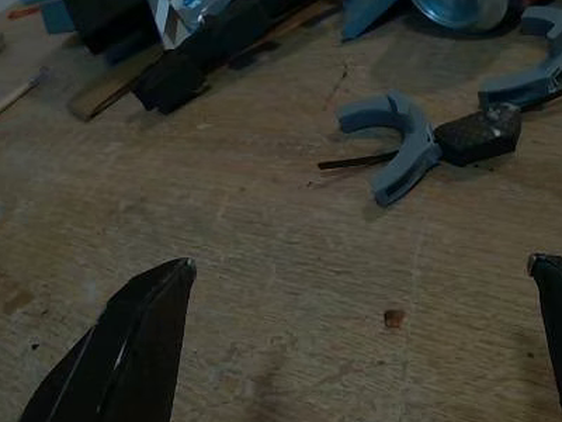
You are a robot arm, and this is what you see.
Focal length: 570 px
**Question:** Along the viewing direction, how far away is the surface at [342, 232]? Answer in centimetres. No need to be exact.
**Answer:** 20 cm.

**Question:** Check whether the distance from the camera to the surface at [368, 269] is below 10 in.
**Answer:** Yep.

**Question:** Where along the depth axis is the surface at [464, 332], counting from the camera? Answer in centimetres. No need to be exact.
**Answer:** 15 cm.

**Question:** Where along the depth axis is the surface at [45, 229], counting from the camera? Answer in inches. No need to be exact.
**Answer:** 12 in.

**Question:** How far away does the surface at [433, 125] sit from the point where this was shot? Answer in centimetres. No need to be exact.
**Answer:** 23 cm.

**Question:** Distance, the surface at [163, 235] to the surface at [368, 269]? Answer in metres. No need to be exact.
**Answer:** 0.10 m.

